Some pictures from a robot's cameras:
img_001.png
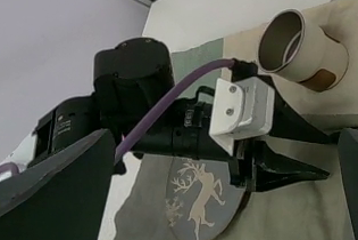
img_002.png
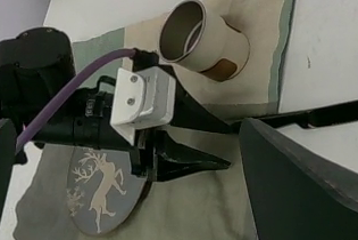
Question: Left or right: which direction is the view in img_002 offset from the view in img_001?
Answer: Right.

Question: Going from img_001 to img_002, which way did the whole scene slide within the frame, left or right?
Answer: Left.

